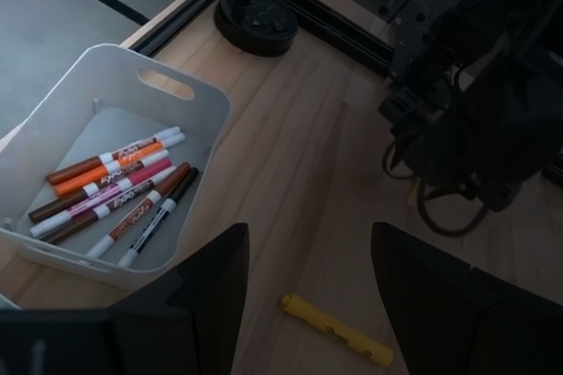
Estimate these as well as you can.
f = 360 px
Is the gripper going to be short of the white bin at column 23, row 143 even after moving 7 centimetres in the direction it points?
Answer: Yep.
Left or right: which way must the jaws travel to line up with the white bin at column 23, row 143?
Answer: Left.
